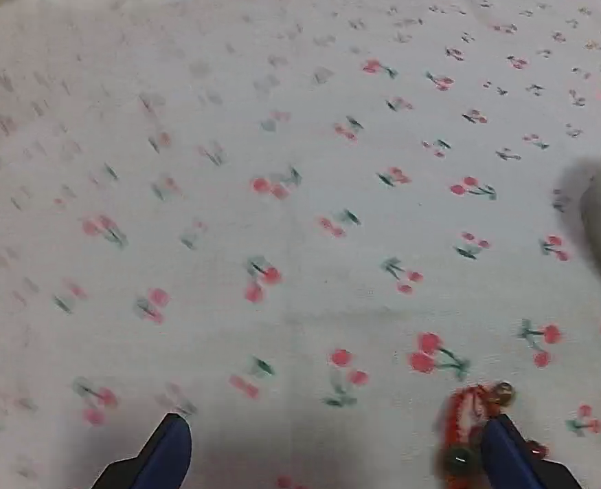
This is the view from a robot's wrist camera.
Input: how about the point at column 82, row 245, is it farther than 35 cm from the camera
Answer yes or no.
Output: no
Input: How far does the camera sit from the point at column 374, row 98?
Output: 19.8 cm
Input: Length of the straight line joining the point at column 200, row 124 and the point at column 526, row 227?
Output: 15.4 cm
Input: Tell me if the point at column 280, row 168 is beyond 30 cm from the camera. Answer yes or no.
Output: no
